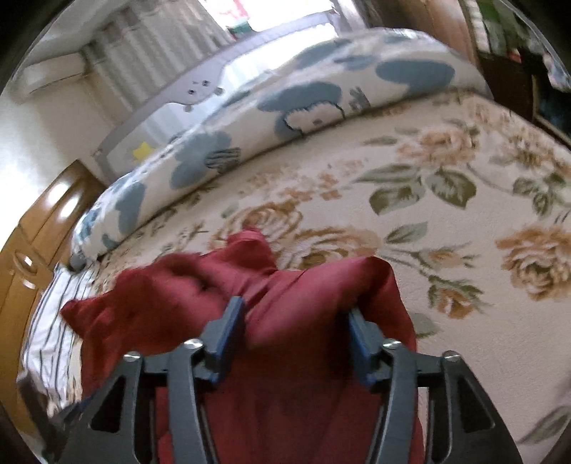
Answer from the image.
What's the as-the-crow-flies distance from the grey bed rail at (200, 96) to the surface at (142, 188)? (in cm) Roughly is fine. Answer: I'd say 77 cm.
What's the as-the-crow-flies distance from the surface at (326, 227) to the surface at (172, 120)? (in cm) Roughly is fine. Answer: I'd say 129 cm.
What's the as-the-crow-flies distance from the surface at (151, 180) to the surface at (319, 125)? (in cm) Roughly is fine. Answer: I'd say 54 cm.
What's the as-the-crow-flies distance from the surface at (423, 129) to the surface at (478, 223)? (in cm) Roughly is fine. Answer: I'd say 28 cm.
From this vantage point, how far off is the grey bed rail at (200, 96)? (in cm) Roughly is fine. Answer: That's 98 cm.
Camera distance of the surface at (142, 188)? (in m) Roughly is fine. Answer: About 0.60 m.
